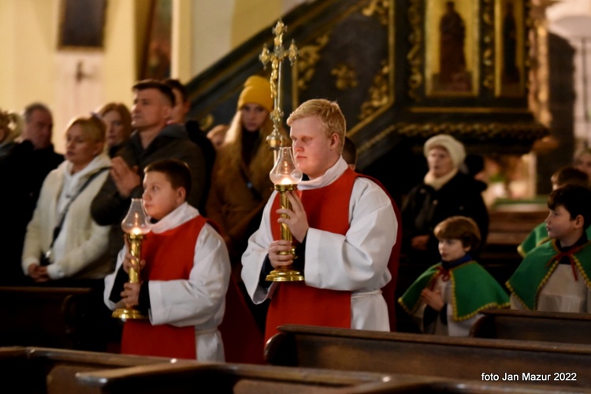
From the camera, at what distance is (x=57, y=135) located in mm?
19991

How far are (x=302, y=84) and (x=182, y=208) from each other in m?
7.14

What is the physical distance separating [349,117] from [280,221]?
859 cm

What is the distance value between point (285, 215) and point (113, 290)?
165 cm

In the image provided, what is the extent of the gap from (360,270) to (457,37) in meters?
8.58

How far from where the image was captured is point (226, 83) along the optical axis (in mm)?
16137

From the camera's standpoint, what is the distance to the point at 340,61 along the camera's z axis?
15.9m

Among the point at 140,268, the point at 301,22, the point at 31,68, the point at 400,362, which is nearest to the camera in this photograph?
the point at 400,362

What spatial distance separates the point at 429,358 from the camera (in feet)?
22.1

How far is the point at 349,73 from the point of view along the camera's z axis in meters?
15.9

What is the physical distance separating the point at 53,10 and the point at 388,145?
254 inches

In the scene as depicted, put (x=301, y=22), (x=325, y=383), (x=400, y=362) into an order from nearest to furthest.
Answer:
(x=325, y=383) < (x=400, y=362) < (x=301, y=22)

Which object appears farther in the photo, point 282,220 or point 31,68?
point 31,68

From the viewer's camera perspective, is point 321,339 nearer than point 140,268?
Yes

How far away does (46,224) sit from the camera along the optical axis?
36.0 feet

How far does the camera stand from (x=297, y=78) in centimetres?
1592

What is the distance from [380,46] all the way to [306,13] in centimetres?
78

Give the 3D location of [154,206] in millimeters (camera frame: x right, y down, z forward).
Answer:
(-748, 52, 8882)

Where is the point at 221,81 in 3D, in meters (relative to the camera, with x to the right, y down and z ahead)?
(-0.71, -1.12, 16.15)

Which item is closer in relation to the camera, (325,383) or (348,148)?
(325,383)

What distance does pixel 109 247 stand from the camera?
10459mm

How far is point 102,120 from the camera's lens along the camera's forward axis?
1122cm

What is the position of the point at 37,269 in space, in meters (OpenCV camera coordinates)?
(-1.65, 0.47, 10.67)
